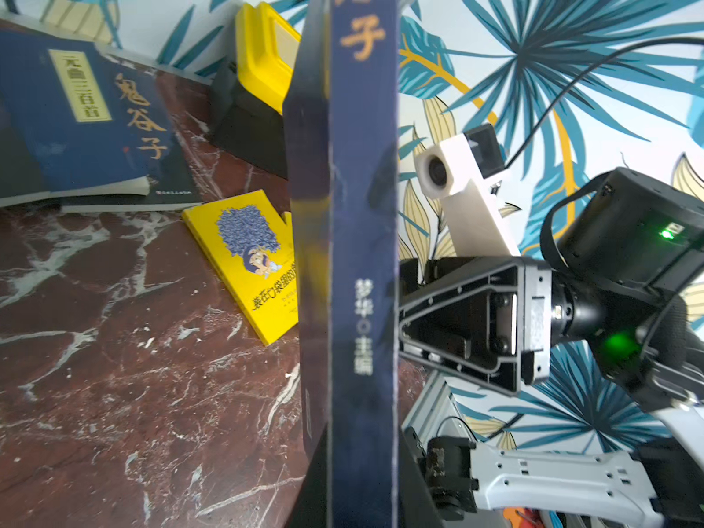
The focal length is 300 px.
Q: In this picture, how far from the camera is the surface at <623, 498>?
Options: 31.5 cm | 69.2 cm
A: 31.5 cm
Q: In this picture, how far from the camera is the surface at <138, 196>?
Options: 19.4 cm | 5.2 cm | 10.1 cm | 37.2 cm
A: 37.2 cm
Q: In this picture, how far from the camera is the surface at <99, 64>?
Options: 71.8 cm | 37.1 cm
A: 37.1 cm
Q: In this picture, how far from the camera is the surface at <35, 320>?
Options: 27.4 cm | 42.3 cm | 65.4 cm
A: 27.4 cm
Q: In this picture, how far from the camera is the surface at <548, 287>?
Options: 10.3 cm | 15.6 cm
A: 15.6 cm
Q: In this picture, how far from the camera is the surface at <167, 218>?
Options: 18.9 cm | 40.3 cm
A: 40.3 cm
